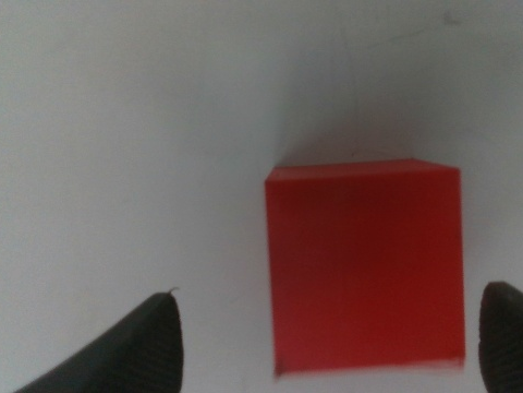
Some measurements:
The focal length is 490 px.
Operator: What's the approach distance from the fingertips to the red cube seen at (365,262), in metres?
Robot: 0.008 metres
